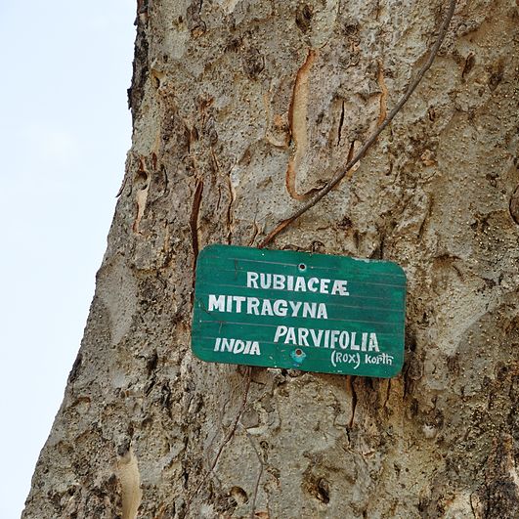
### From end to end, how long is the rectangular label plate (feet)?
0.8 ft

